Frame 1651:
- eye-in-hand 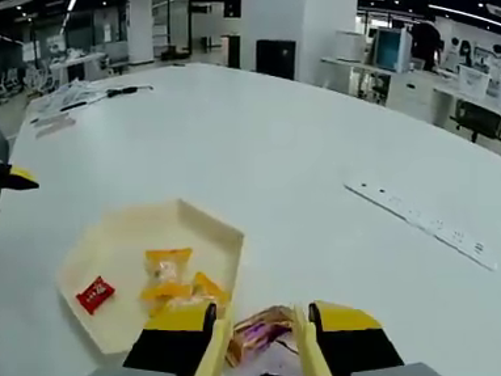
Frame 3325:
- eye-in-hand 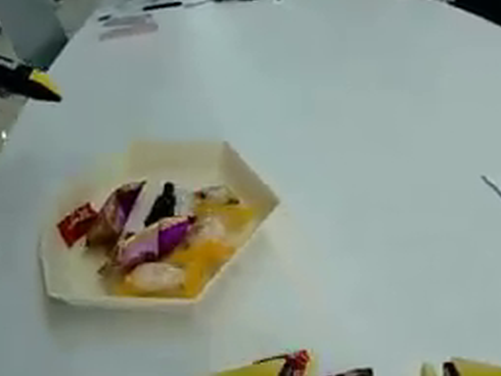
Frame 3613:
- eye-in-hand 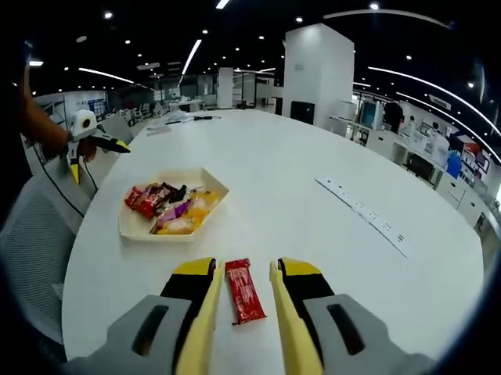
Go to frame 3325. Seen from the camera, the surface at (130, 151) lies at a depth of 42.2 cm.
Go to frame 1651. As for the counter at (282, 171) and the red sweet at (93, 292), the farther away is the counter.
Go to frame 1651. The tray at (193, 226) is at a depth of 35.2 cm.
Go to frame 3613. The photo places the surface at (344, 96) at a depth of 242.9 cm.
